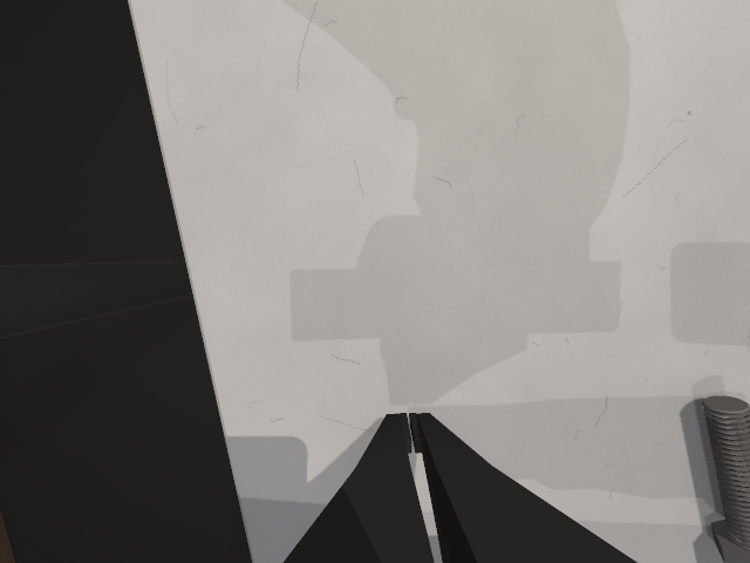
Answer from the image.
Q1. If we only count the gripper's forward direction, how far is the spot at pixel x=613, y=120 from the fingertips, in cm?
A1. 0.8 centimeters

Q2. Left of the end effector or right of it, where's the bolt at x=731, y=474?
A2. Right

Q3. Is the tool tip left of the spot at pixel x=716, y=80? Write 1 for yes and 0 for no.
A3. 1

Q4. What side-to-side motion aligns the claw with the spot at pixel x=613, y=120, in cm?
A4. 7.3 centimeters right

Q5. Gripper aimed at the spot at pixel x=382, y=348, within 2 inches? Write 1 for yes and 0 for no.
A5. 1

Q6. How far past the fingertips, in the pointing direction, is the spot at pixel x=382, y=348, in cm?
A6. 0.8 centimeters

